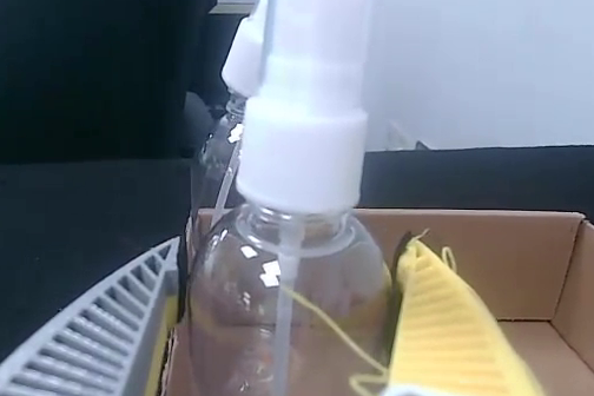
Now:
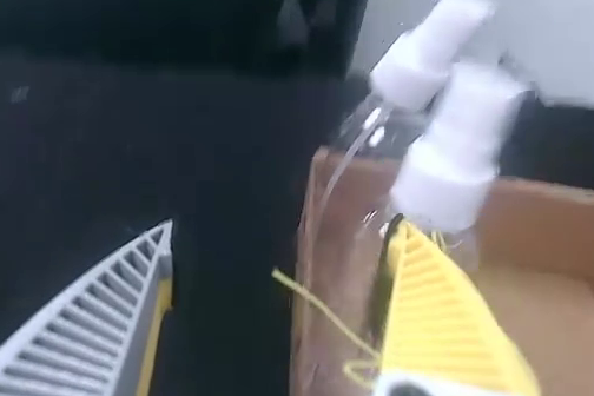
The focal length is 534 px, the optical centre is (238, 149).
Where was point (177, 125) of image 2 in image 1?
[34, 224]
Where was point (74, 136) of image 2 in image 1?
out of view
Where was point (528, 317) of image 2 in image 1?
hidden
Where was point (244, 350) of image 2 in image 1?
out of view
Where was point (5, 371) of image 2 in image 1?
on the gripper
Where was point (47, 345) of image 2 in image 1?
on the gripper
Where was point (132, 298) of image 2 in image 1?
on the gripper
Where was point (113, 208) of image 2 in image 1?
out of view
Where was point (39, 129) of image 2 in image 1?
out of view
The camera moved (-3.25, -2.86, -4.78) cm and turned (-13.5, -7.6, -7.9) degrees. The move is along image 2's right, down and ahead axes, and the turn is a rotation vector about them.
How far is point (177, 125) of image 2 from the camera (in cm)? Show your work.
In image 1: (34, 224)
Lens distortion: small
With the camera's turn undone = (34, 224) rotated by (13.5, 7.6, 7.9) degrees = (112, 74)
Parallax in x = 112 - 177 = -65 px
Pixels from centre = 112 - 238 = -126 px
Depth = (focal length * move right - pixels from centre * move ahead) / parallax = (534 * (-3.25) - (-126) * (-4.78)) / (-65) = (-1735.5 - 602.28) / (-65) = -2337.78 / (-65) = 36.0 cm
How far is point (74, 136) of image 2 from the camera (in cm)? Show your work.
In image 1: out of view, so can't triangulate
Depth by eye ~ 34.9 cm
